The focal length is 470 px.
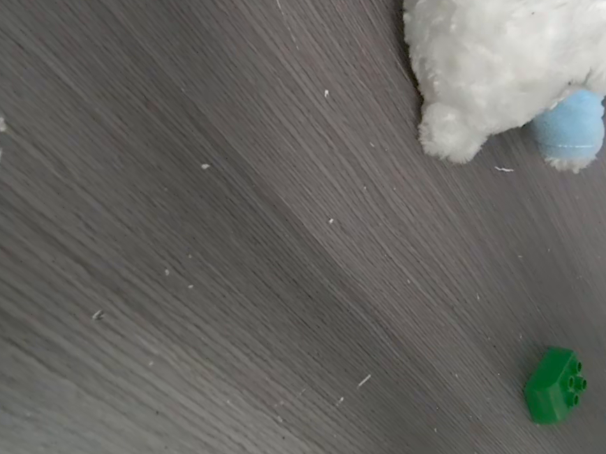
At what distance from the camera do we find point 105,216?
0.167m

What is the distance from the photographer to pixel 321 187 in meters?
0.225

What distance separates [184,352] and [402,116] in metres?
0.163

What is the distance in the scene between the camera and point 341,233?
0.232 m

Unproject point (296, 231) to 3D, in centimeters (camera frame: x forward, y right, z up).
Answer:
(21.6, -0.2, -0.2)

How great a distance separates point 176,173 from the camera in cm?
18.3

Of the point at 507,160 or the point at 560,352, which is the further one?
the point at 560,352

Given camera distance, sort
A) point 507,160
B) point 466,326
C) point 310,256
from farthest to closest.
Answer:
point 507,160
point 466,326
point 310,256

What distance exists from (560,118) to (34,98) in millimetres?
285

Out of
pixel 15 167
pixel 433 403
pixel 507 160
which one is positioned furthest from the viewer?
pixel 507 160

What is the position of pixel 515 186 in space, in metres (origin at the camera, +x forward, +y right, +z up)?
(0.328, 0.151, 0.027)

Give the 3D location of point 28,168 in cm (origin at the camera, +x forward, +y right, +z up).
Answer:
(15.4, -8.8, 1.8)

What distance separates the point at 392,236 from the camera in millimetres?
254

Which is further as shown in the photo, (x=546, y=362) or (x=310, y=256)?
(x=546, y=362)

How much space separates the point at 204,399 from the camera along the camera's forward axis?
7.40 inches

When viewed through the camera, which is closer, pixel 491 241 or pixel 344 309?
pixel 344 309

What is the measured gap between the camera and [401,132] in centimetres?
25.9

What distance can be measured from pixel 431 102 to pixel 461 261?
9.7cm

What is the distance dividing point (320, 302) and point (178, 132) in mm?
98

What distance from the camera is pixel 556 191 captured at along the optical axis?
0.366m

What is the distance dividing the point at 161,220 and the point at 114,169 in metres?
0.024

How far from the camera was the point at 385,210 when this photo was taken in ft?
0.821

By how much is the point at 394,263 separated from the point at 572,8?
135 millimetres
